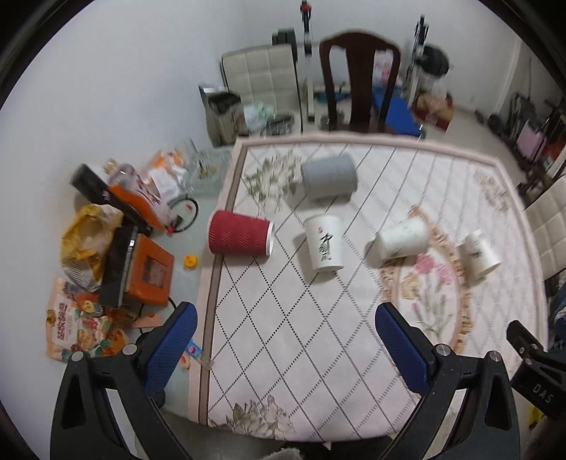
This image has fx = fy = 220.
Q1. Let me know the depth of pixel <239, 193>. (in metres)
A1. About 0.501 m from the camera.

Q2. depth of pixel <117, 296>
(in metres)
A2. I'd estimate 0.285 m.

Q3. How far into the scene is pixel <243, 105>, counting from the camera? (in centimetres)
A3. Close to 110.8 cm.

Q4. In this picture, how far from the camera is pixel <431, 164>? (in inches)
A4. Close to 18.7 in.

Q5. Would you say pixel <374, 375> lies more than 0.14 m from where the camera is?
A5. yes

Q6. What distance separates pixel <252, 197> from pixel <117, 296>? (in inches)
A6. Roughly 14.0 in.

